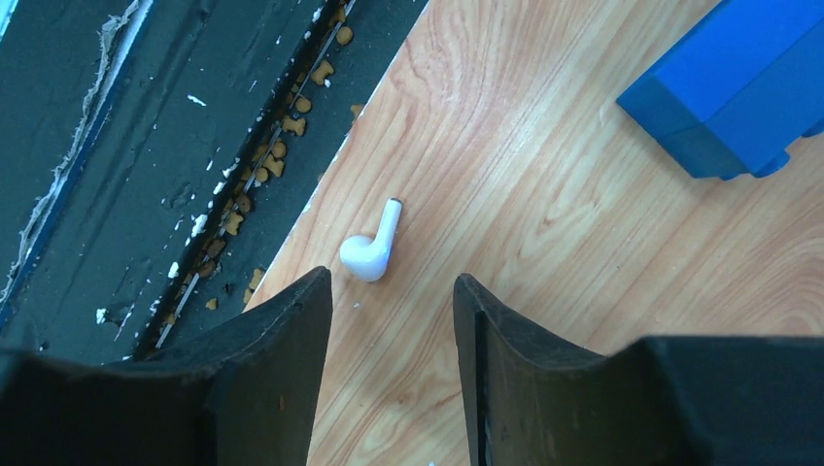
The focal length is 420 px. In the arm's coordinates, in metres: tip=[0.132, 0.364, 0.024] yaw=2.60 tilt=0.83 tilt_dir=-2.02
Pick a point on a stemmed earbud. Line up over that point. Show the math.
Stemmed earbud: at (372, 248)
Spot straight below the gripper: (396, 275)
Error right in the image ~ -0.008 m
Error up in the image ~ 0.011 m
Image right, in the arm's axes = (cos(yaw), sin(yaw)) = (cos(2.60), sin(2.60)) = (-0.857, 0.516)
Image up, in the arm's axes = (-sin(yaw), cos(yaw)) = (-0.516, -0.857)
Move = error right * image right + error up * image up = -0.008 * (-0.857, 0.516) + 0.011 * (-0.516, -0.857) = (0.001, -0.014) m
Target = tip + move = (0.132, 0.364) + (0.001, -0.014) = (0.133, 0.350) m
Distance to move = sqrt(0.001**2 + (-0.014)**2) = 0.014 m
Lined up to begin with (within 0.02 m)? 0.014 < 0.02, so yes
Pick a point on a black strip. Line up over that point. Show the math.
Black strip: at (147, 146)
Spot straight below the gripper: (396, 275)
Error right in the image ~ -0.106 m
Error up in the image ~ 0.053 m
Image right, in the arm's axes = (cos(yaw), sin(yaw)) = (cos(2.60), sin(2.60)) = (-0.857, 0.516)
Image up, in the arm's axes = (-sin(yaw), cos(yaw)) = (-0.516, -0.857)
Move = error right * image right + error up * image up = -0.106 * (-0.857, 0.516) + 0.053 * (-0.516, -0.857) = (0.063, -0.100) m
Target = tip + move = (0.132, 0.364) + (0.063, -0.100) = (0.195, 0.264) m
Distance to move = sqrt(0.063**2 + (-0.100)**2) = 0.118 m
Lined up to begin with (within 0.02 m)? 0.118 >= 0.02, so no
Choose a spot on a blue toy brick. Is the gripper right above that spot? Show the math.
Blue toy brick: at (739, 87)
Spot straight below the gripper: (396, 275)
Error right in the image ~ 0.099 m
Error up in the image ~ 0.057 m
Image right, in the arm's axes = (cos(yaw), sin(yaw)) = (cos(2.60), sin(2.60)) = (-0.857, 0.516)
Image up, in the arm's axes = (-sin(yaw), cos(yaw)) = (-0.516, -0.857)
Move = error right * image right + error up * image up = 0.099 * (-0.857, 0.516) + 0.057 * (-0.516, -0.857) = (-0.114, 0.002) m
Target = tip + move = (0.132, 0.364) + (-0.114, 0.002) = (0.018, 0.366) m
Distance to move = sqrt((-0.114)**2 + 0.002**2) = 0.114 m
Lined up (within 0.02 m)? 0.114 >= 0.02, so no
